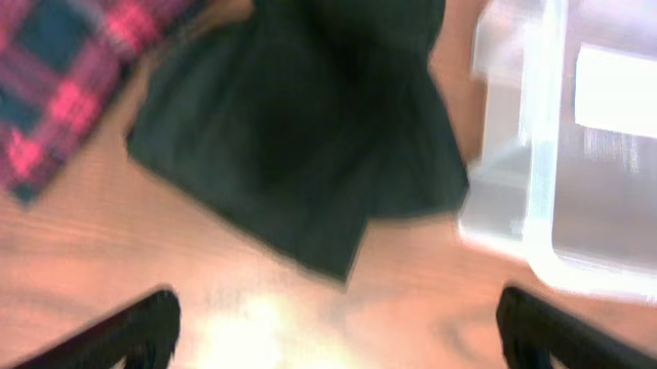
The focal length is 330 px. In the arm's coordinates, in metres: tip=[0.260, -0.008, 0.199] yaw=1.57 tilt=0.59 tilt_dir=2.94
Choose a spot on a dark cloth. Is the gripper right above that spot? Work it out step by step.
Dark cloth: pixel (293, 127)
Going straight down, the gripper lands at: (301, 251)
Offset right in the image ≈ -0.009 m
Offset up in the image ≈ 0.100 m
Image right, in the arm's axes = (cos(yaw), sin(yaw)) = (cos(1.57), sin(1.57)) = (0.001, 1.000)
Image up, in the arm's axes = (-sin(yaw), cos(yaw)) = (-1.000, 0.001)
Move = offset right × image right + offset up × image up = -0.009 × (0.001, 1.000) + 0.100 × (-1.000, 0.001) = (-0.100, -0.009) m
Target = tip + move = (0.260, -0.008) + (-0.100, -0.009) = (0.160, -0.017) m
Distance to move = √((-0.100)² + (-0.009)²) = 0.100 m
Lined up (within 0.02 m)? 0.100 ≥ 0.02, so no
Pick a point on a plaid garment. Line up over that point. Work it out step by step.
Plaid garment: pixel (60, 60)
Going straight down, the gripper lands at: (301, 251)
Offset right in the image ≈ -0.186 m
Offset up in the image ≈ 0.144 m
Image right, in the arm's axes = (cos(yaw), sin(yaw)) = (cos(1.57), sin(1.57)) = (0.001, 1.000)
Image up, in the arm's axes = (-sin(yaw), cos(yaw)) = (-1.000, 0.001)
Move = offset right × image right + offset up × image up = -0.186 × (0.001, 1.000) + 0.144 × (-1.000, 0.001) = (-0.144, -0.186) m
Target = tip + move = (0.260, -0.008) + (-0.144, -0.186) = (0.116, -0.194) m
Distance to move = √((-0.144)² + (-0.186)²) = 0.235 m
Lined up before moving (within 0.02 m)? 0.235 ≥ 0.02, so no
